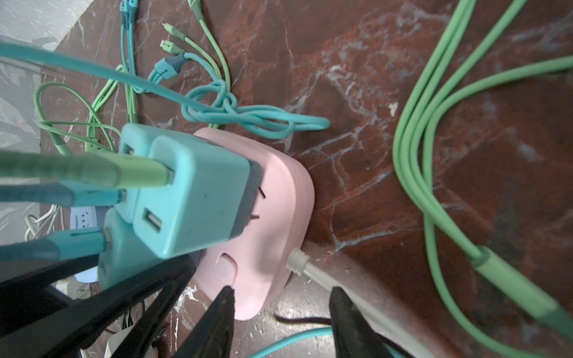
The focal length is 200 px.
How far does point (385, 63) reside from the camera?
0.347ft

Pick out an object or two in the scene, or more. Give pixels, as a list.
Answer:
- cables (415, 124)

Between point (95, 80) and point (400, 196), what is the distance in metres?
0.437

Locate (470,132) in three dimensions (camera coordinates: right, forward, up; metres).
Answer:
(0.084, 0.088, 0.020)

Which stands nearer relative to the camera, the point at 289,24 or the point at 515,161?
the point at 515,161

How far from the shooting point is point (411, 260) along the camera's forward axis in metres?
0.099

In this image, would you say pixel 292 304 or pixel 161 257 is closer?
pixel 161 257

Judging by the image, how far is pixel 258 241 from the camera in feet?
0.363

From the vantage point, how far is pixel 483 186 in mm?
86

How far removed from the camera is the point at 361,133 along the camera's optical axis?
112mm

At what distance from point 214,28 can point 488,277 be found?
229 mm

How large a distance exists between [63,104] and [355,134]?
56.6cm

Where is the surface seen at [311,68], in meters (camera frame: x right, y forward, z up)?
(0.020, 0.127, 0.066)

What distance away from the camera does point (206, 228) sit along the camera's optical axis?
0.283 feet

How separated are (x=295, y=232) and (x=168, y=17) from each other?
0.809 feet

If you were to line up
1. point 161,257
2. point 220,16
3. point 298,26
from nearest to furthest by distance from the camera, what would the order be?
point 161,257 → point 298,26 → point 220,16

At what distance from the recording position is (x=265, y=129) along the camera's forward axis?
0.431ft

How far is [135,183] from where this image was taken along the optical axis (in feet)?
0.209
